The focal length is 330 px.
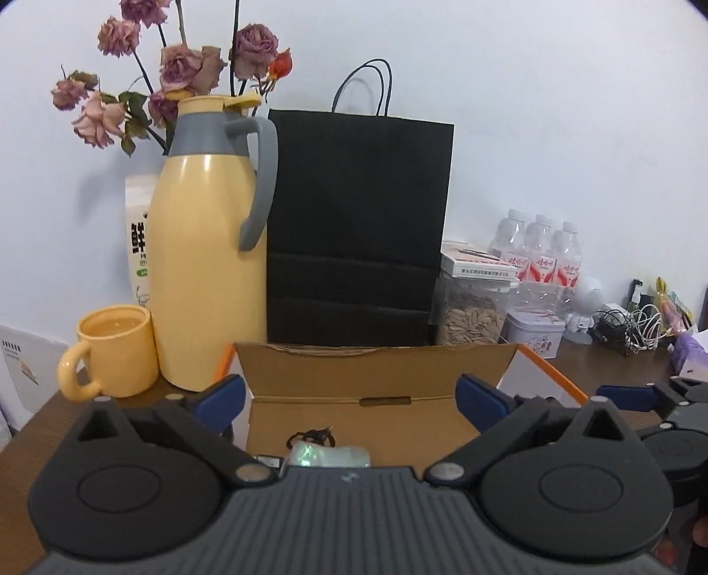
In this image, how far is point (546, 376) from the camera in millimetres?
307

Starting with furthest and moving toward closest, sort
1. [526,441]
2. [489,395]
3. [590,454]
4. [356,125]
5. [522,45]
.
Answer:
[522,45], [356,125], [489,395], [526,441], [590,454]

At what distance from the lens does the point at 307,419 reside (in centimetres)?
31.6

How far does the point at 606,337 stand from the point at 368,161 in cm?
60.3

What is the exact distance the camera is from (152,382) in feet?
1.06

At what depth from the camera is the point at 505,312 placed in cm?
46.3

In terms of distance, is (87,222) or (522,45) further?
(87,222)

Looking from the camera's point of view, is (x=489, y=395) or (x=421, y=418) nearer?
(x=489, y=395)

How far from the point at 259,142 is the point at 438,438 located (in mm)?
327

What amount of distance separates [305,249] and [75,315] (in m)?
0.62

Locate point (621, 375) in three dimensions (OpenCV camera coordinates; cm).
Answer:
(47.6, 14.2, 42.4)

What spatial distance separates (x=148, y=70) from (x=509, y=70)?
0.68m

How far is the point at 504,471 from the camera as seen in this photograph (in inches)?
2.19

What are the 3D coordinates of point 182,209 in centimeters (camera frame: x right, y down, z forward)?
(-16.2, -8.1, 27.9)

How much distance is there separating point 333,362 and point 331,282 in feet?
0.51

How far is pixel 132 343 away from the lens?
0.29 meters

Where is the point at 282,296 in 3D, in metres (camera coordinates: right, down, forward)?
(-0.097, 0.002, 0.462)

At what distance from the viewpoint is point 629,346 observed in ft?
1.70

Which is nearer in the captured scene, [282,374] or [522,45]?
[282,374]

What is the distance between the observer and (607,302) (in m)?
0.61

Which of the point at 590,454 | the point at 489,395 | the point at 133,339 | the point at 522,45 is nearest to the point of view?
the point at 590,454

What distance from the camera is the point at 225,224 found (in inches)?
11.55

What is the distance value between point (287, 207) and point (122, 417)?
1.280 feet
